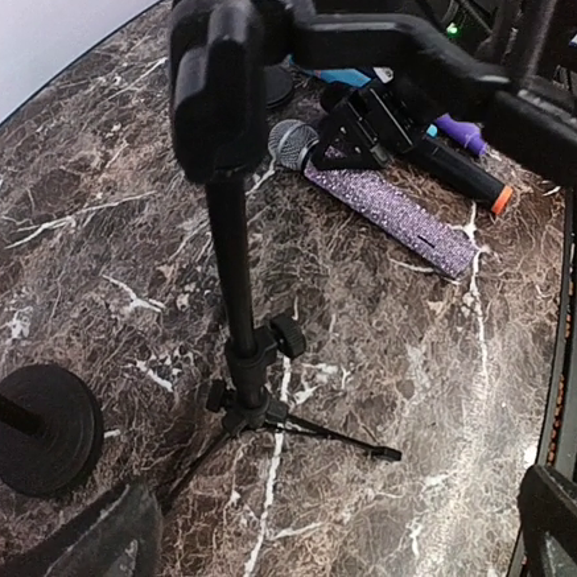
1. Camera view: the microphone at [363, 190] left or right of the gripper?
right
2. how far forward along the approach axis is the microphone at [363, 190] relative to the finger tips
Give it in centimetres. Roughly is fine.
around 35 cm
